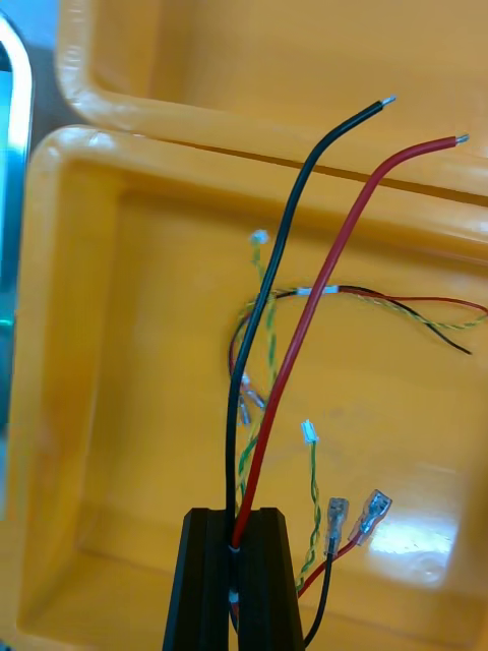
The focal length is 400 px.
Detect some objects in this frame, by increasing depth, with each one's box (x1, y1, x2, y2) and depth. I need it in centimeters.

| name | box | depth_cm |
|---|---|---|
| yellow plastic tray | [57, 0, 488, 195] | 22.4 |
| twisted yellow green wire | [350, 293, 488, 331] | 24.1 |
| yellow plastic tray | [0, 127, 488, 651] | 25.4 |
| twisted yellow green wire | [295, 442, 321, 592] | 28.4 |

